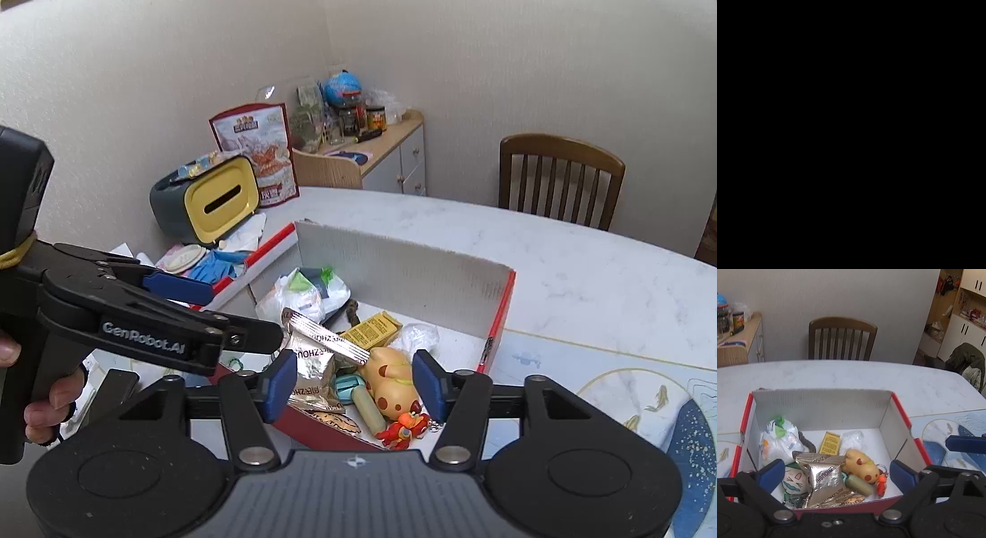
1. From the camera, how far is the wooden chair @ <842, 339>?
1.184 m
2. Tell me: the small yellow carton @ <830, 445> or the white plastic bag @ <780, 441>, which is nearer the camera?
The white plastic bag
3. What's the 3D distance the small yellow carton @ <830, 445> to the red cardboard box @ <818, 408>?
0.077 m
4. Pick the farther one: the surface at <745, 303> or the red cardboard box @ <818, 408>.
The surface at <745, 303>
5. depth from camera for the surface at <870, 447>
0.376 m
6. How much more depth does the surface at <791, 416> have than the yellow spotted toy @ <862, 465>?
0.055 m
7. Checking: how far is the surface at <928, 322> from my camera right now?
2.780 m
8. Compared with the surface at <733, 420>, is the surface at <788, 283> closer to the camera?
No
